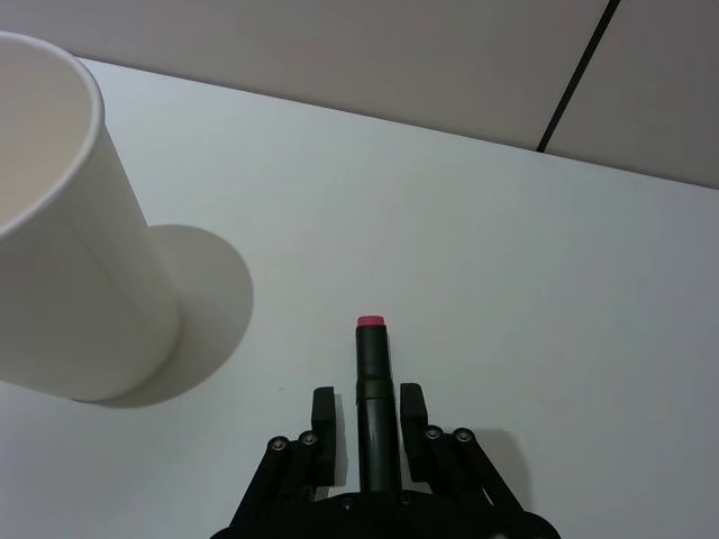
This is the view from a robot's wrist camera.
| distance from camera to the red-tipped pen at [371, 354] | 183 mm |
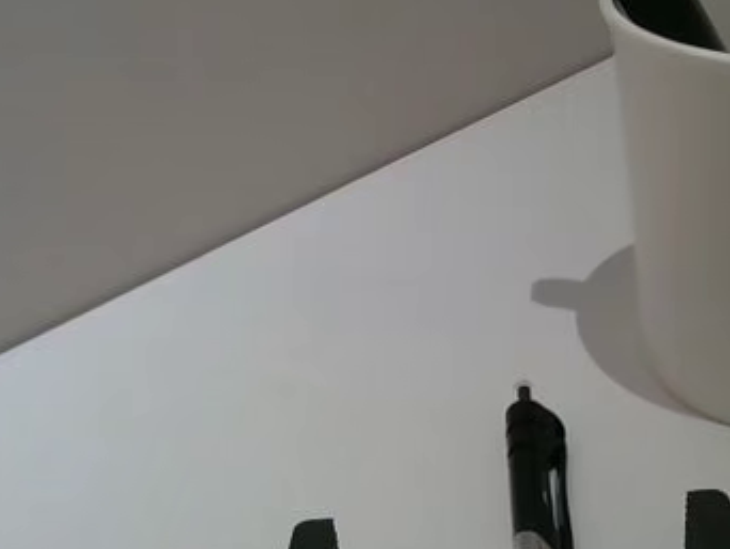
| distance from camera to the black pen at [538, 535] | 193 mm |
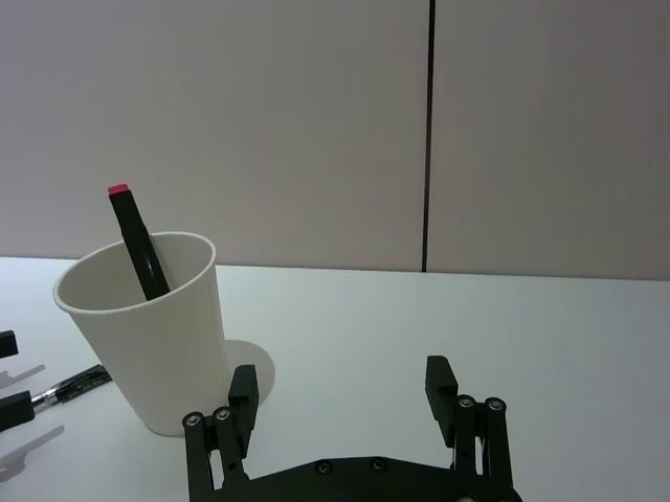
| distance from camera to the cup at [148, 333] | 226 mm |
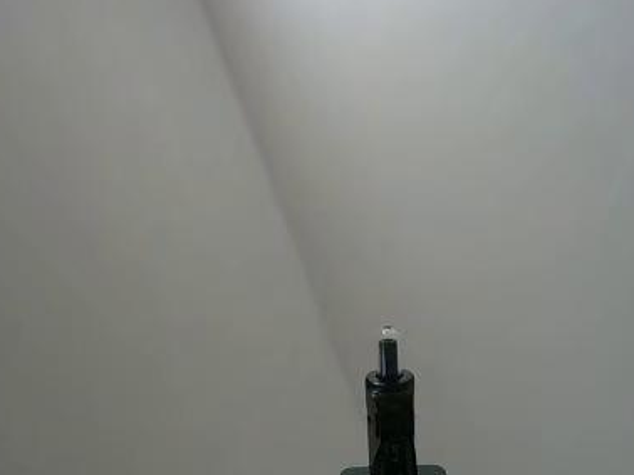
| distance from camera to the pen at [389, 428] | 139 mm |
